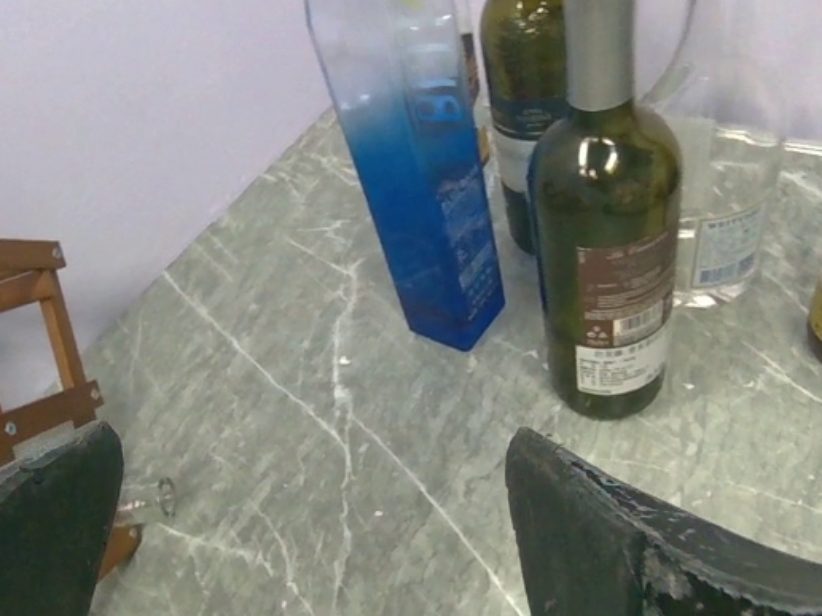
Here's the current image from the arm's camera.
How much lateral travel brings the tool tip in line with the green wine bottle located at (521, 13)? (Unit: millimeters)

116 millimeters to the right to line up with the green wine bottle located at (521, 13).

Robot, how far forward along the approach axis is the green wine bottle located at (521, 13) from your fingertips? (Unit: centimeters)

About 35.7 centimeters along the axis.

